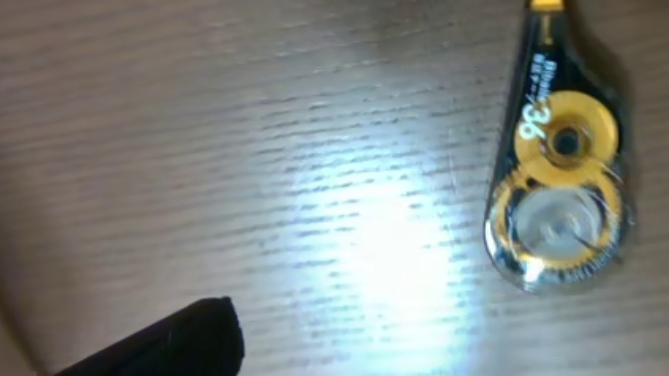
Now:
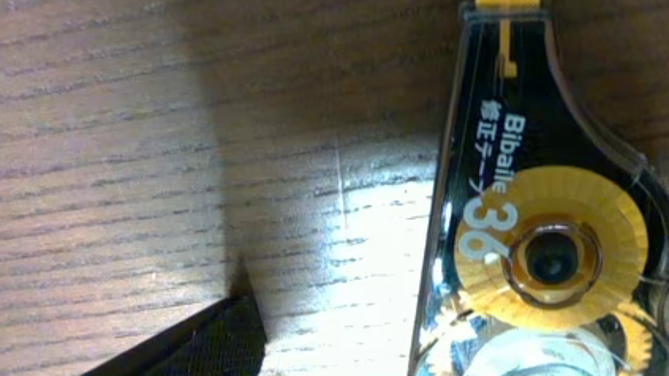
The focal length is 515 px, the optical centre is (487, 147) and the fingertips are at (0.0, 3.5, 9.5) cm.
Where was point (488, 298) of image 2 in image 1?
[532, 166]
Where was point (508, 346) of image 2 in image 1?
[542, 198]
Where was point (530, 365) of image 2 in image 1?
[553, 210]
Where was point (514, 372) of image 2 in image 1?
[545, 214]
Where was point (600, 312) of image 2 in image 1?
[591, 174]
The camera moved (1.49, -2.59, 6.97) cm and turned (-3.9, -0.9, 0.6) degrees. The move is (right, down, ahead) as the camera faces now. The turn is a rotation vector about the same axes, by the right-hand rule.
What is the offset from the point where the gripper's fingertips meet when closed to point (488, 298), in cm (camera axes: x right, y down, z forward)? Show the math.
Same point in image 1: (532, 166)
Lens distortion: small
Without the rotation = (532, 166) rotated by (3.9, 0.9, -0.6) degrees = (540, 130)
Parallax in y = 130 − 298 = -168 px
Pixels from centre = 130 − 147 = -17 px
Depth = (focal length × move down − pixels from centre × move ahead) ÷ parallax = (515 × (-2.59) − (-17) × 6.97) ÷ (-168) = (-1333.85 − (-118.49)) ÷ (-168) = -1215.36 ÷ (-168) = 7.2 cm
Right of the camera = (x − centre x) × depth ÷ focal length = (488 − 487) × 7.2 ÷ 515 = 0.0 cm
Down from the camera = (y − centre y) × depth ÷ focal length = (298 − 147) × 7.2 ÷ 515 = 2.1 cm
Offset = (right, down, depth) − fingertips = (0.0, 2.1, 7.2) − (0.0, 3.5, 9.5) = (0.0, -1.4, -2.3) cm
Would the fingertips close on that exact spot? no
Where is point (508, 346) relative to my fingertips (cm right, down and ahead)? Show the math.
Same point in image 1: (542, 198)
Lens distortion: small
Without the rotation = (542, 198) rotated by (3.9, 0.9, -0.6) degrees = (550, 162)
Parallax in y = 162 − 346 = -184 px
Pixels from centre = 162 − 147 = 15 px
Depth = (focal length × move down − pixels from centre × move ahead) ÷ parallax = (515 × (-2.59) − 15 × 6.97) ÷ (-184) = (-1333.85 − 104.55) ÷ (-184) = -1438.4 ÷ (-184) = 7.8 cm
Right of the camera = (x − centre x) × depth ÷ focal length = (508 − 487) × 7.8 ÷ 515 = 0.3 cm
Down from the camera = (y − centre y) × depth ÷ focal length = (346 − 147) × 7.8 ÷ 515 = 3.0 cm
Offset = (right, down, depth) − fingertips = (0.3, 3.0, 7.8) − (0.0, 3.5, 9.5) = (0.3, -0.5, -1.7) cm
Would the fingertips close on that exact spot? maybe
